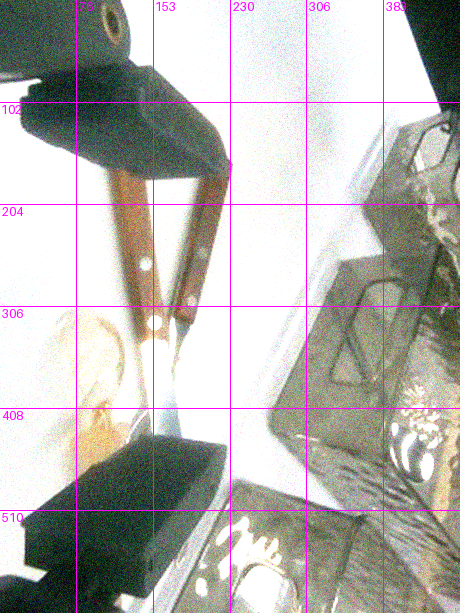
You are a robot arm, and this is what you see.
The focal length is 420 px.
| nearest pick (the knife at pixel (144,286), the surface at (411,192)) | knife at pixel (144,286) |
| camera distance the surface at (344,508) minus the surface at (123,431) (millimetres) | 125 |
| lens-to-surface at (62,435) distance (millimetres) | 176 |
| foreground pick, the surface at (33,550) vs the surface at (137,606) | surface at (33,550) |
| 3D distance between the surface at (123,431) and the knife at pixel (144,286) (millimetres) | 65 |
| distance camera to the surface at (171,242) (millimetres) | 217 |
